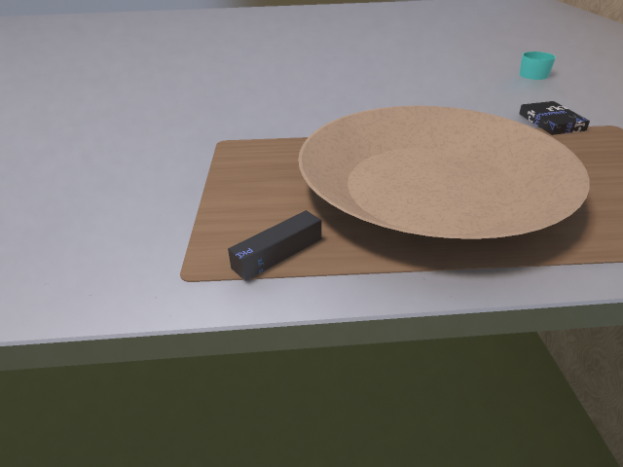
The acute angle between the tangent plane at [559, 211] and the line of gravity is 55°.
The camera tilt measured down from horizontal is 36°.
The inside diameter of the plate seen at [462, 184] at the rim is 25.3 cm.
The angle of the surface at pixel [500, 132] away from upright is 55°.
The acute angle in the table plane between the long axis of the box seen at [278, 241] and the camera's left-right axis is 41°.
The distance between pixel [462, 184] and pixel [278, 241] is 20.6 cm.
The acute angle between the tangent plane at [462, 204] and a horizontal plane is 0°.
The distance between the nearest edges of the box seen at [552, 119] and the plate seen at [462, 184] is 7.7 cm.
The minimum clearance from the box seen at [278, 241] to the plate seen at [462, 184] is 1.5 cm.
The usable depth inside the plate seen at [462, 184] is 3.1 cm.
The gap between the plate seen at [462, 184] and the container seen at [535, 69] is 26.1 cm.
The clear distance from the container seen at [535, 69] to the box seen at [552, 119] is 13.1 cm.
